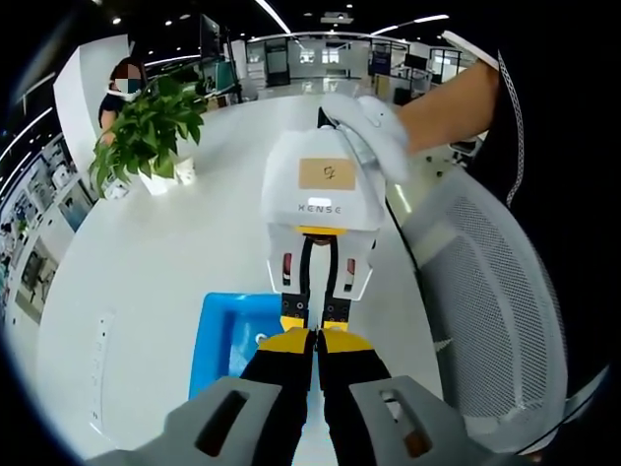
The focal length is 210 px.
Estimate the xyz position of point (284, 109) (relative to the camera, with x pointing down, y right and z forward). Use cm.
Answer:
(-69.3, -14.7, 102.1)

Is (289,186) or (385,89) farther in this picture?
(385,89)

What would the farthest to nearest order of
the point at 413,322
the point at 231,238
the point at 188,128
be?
the point at 188,128
the point at 231,238
the point at 413,322

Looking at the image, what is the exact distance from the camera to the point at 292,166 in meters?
0.10

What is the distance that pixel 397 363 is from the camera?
21.3 centimetres

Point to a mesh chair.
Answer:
[487, 295]

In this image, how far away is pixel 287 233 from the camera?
159 mm

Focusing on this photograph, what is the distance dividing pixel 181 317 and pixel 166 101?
0.51 meters

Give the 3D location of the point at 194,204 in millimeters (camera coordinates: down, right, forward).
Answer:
(-72, -290, 459)

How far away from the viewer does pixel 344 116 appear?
3.52 inches

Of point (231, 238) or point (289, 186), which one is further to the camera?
point (231, 238)

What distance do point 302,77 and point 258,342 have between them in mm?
5833

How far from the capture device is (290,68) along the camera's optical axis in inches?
162.30

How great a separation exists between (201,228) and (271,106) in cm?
105.5

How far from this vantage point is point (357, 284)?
0.526ft

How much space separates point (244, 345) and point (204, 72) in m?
6.26

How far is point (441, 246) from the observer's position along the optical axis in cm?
30.8

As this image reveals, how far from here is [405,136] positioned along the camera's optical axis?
0.09 meters
